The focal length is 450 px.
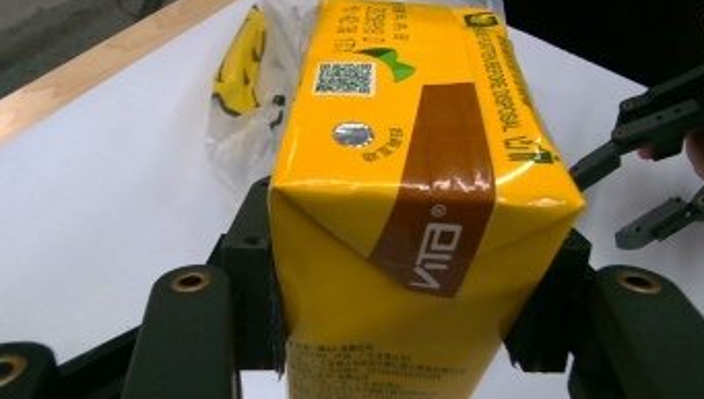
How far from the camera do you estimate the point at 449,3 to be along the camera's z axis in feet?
1.270

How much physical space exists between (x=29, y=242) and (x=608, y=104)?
1.578ft

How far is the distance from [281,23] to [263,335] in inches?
11.63

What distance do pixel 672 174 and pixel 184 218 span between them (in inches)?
15.63

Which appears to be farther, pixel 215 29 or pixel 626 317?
pixel 215 29

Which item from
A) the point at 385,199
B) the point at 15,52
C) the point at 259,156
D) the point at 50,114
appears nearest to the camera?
the point at 385,199

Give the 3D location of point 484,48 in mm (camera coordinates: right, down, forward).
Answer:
(26, -29, 88)

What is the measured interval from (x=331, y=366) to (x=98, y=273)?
0.722 ft

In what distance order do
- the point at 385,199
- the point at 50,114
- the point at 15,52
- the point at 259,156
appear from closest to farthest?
1. the point at 385,199
2. the point at 259,156
3. the point at 50,114
4. the point at 15,52

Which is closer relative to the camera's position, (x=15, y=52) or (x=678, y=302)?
(x=678, y=302)

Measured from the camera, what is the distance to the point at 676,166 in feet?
1.303

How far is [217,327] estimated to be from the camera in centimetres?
6.1

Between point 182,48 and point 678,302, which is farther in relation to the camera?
point 182,48

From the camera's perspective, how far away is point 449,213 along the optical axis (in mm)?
62

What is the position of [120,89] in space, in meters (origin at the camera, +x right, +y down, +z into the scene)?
(-0.176, -0.083, 0.335)

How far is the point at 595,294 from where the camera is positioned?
0.233 feet

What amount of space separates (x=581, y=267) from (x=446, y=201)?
0.033 meters

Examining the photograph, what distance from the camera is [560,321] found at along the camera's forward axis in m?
0.079

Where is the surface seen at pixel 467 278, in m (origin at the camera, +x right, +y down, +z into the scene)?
(0.018, 0.012, 0.070)

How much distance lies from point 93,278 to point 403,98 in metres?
0.244

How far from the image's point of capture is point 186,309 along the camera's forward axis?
65 mm

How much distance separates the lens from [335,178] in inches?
2.40

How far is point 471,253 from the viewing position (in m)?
0.066
